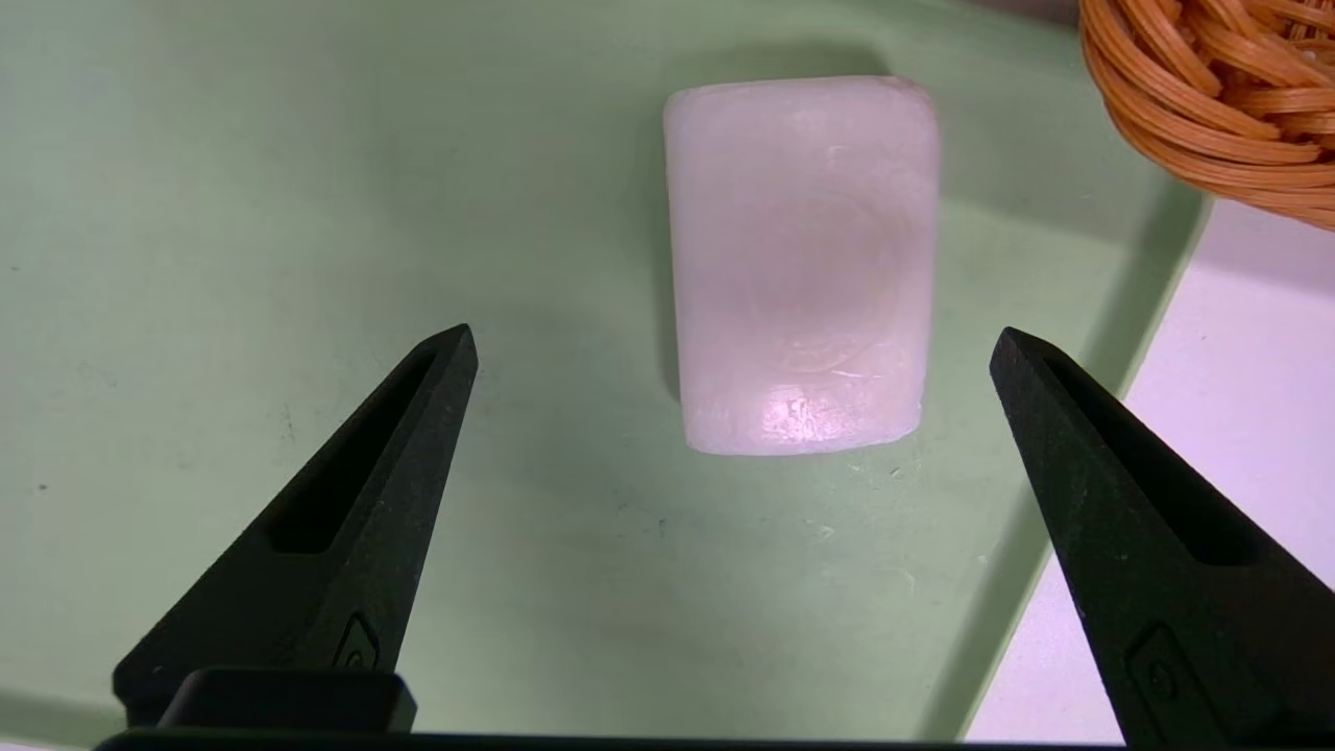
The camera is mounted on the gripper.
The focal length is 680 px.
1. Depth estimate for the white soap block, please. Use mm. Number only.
151
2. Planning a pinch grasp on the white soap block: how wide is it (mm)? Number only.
58
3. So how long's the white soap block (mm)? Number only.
85
